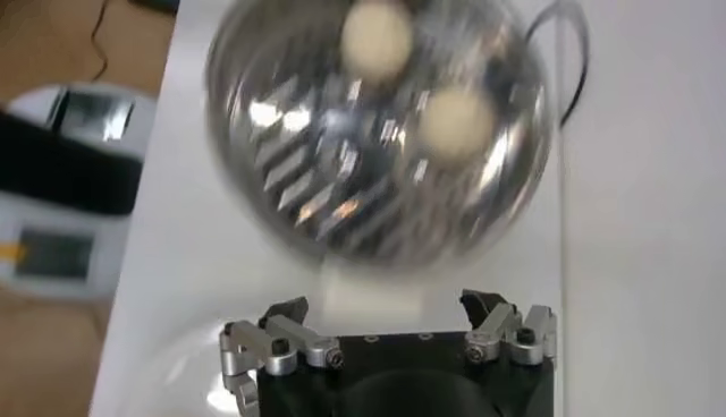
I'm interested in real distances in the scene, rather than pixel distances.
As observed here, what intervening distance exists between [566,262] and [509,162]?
0.268 meters

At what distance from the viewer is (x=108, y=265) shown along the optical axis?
2.954 ft

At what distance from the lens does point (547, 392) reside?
13.7 cm

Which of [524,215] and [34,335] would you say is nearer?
[524,215]

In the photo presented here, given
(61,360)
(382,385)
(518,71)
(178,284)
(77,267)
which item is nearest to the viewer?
(382,385)

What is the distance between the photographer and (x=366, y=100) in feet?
1.278

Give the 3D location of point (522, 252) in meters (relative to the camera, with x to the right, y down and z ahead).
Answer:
(0.230, 0.054, 0.549)

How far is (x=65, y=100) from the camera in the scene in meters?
0.979

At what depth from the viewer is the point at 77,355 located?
1.041 metres

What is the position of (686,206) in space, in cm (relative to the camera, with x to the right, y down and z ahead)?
(51.2, -1.4, 59.0)

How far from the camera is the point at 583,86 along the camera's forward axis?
59.9 centimetres

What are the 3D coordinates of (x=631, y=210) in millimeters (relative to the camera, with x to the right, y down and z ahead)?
(415, -8, 580)

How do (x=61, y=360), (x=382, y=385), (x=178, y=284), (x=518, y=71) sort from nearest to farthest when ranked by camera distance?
(x=382, y=385) < (x=518, y=71) < (x=178, y=284) < (x=61, y=360)

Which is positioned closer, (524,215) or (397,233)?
(397,233)

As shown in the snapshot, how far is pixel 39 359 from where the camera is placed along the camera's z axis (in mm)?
1027

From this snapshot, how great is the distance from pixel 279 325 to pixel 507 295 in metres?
0.438

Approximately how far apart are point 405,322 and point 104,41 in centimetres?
146.4

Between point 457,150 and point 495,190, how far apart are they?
0.055 metres

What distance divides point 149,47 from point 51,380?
3.480 ft

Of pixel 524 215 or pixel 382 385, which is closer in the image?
pixel 382 385

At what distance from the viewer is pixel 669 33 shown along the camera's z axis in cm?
62.8

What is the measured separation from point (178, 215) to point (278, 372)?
40.9 centimetres

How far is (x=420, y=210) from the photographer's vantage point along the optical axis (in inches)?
14.71
